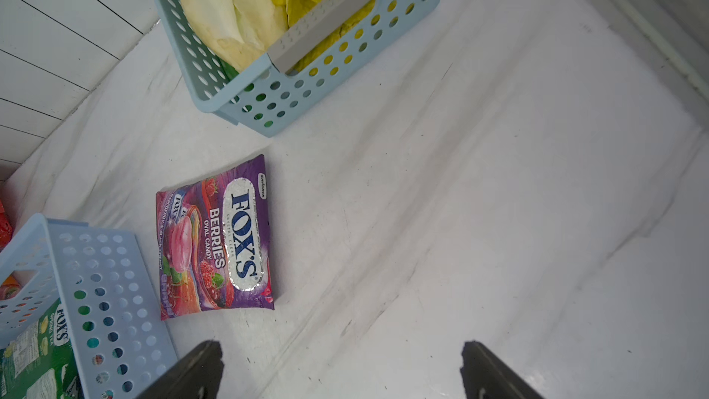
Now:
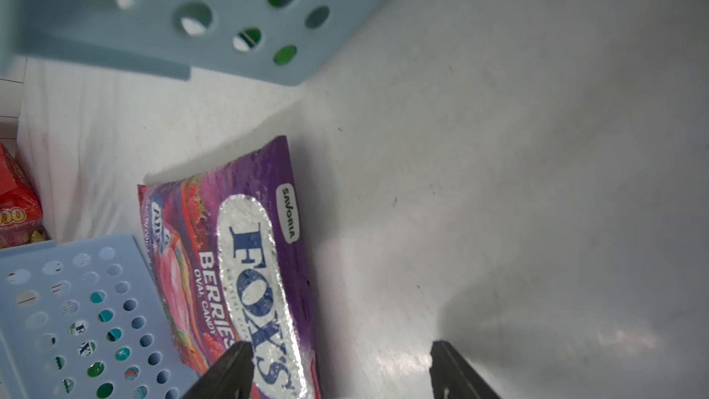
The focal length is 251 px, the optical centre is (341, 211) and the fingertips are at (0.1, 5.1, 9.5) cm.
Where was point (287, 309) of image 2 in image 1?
[258, 228]
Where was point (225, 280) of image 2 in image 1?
[225, 220]
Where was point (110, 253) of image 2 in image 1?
[119, 239]
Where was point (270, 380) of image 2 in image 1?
[243, 275]
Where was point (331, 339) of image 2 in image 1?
[277, 256]
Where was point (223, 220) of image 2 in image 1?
[228, 191]
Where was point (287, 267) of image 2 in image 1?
[260, 209]
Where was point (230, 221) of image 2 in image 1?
[232, 191]
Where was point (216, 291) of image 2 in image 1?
[217, 228]
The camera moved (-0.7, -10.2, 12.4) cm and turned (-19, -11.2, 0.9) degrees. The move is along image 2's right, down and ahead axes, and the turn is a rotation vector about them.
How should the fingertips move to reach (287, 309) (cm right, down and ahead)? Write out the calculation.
Match in image 1: (258, 228)
Lens distortion: small
Without the rotation = (258, 228) rotated by (19, 11.2, -0.9) degrees = (308, 145)
Disparity in y = 145 − 309 = -164 px
Pixels from centre = 145 − 211 = -66 px
Depth = (focal length × move down − pixels from centre × move ahead) ÷ disparity = (251 × (-10.2) − (-66) × 12.4) ÷ (-164) = (-2560.2 − (-818.4)) ÷ (-164) = -1741.8 ÷ (-164) = 10.6 cm
Right of the camera ≈ -2.2 cm
Down from the camera ≈ 3.8 cm
From the fingertips = (right, down, depth) − fingertips = (-2.2, 3.8, 10.6) − (0.1, 5.1, 9.5) = (-2.3, -1.3, 1.1) cm
If I closed now, would that point be between the fingertips? maybe
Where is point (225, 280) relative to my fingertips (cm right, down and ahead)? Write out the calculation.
Match in image 1: (225, 220)
Lens distortion: small
Without the rotation = (225, 220) rotated by (19, 11.2, -0.9) degrees = (277, 138)
Disparity in y = 138 − 280 = -142 px
Pixels from centre = 138 − 211 = -73 px
Depth = (focal length × move down − pixels from centre × move ahead) ÷ disparity = (251 × (-10.2) − (-73) × 12.4) ÷ (-142) = (-2560.2 − (-905.2)) ÷ (-142) = -1655 ÷ (-142) = 11.7 cm
Right of the camera ≈ -5.4 cm
Down from the camera ≈ 3.0 cm
From the fingertips = (right, down, depth) − fingertips = (-5.4, 3.0, 11.7) − (0.1, 5.1, 9.5) = (-5.5, -2.1, 2.2) cm
If I closed now, would that point be between the fingertips? no
